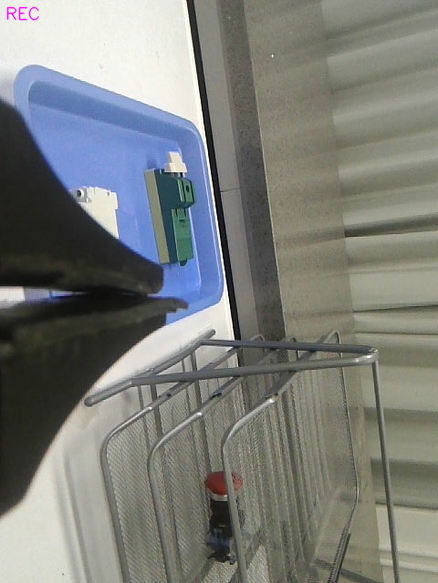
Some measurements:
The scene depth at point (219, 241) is 709 mm.
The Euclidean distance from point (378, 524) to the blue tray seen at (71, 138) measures 1304 mm.
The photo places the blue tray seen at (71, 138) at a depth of 454 mm.
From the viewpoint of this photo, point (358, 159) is 1194 mm away.
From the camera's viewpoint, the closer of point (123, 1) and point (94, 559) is point (94, 559).
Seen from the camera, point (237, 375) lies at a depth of 463 mm.
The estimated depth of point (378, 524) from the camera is 1293 mm.
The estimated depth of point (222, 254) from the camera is 762 mm.
